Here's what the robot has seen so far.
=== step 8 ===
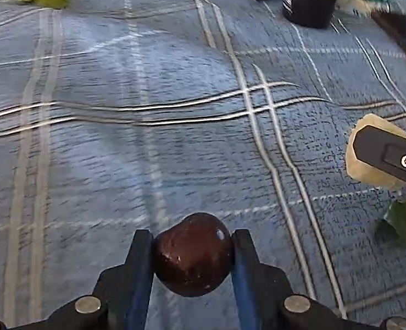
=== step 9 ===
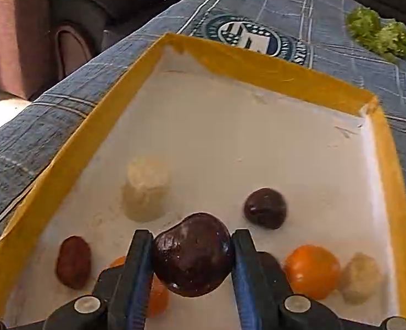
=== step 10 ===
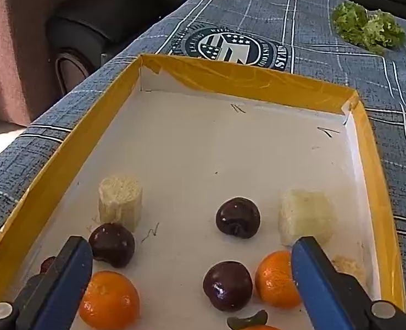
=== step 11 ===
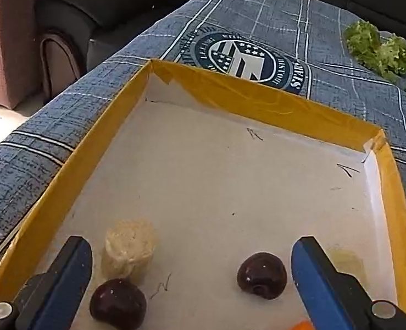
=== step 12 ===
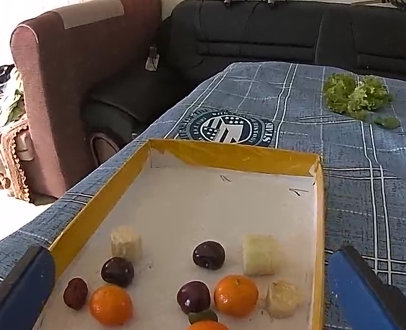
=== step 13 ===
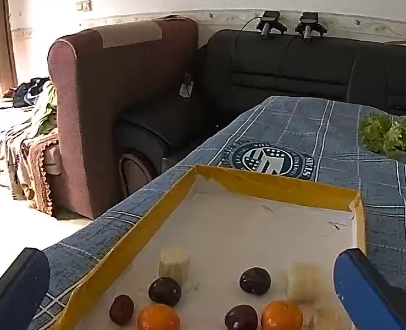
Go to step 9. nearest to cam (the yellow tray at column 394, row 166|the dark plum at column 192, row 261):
dark plum
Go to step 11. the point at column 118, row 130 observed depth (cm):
25.5
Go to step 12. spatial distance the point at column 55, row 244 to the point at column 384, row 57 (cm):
156.1
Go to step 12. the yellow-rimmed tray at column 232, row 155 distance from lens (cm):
42.7
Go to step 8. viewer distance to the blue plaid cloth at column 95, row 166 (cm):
19.0
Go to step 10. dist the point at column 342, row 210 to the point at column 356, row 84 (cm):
19.7
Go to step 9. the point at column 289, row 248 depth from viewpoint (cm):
21.5
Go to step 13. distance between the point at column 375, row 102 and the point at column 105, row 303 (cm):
149.5
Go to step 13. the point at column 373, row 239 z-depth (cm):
36.4
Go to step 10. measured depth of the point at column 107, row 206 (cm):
20.2
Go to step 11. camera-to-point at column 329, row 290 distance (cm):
8.2
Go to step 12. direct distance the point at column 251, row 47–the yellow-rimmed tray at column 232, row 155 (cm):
128.5
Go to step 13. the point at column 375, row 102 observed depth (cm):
140.9
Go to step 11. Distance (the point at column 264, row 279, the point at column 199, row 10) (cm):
41.3
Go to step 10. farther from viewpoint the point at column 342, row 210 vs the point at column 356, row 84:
point at column 356, row 84
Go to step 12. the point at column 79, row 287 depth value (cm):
26.4
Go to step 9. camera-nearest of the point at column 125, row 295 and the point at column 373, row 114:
point at column 125, row 295
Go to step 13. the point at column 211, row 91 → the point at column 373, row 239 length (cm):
148.2
